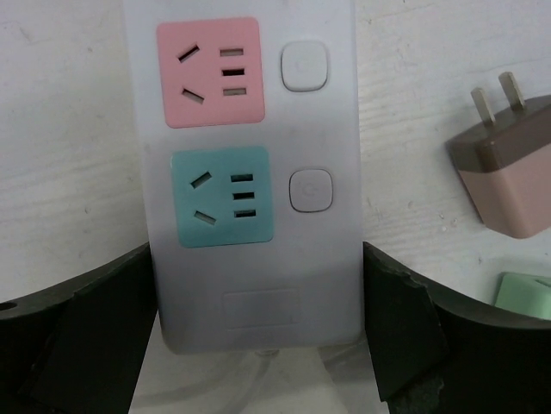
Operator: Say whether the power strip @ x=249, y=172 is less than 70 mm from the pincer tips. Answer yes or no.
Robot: yes
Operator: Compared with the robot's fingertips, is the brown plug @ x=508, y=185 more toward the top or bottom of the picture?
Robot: top
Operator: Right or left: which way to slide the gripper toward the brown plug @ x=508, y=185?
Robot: right
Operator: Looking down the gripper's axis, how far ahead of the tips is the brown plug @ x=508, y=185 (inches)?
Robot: 0.3
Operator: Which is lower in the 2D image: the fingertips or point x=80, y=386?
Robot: point x=80, y=386
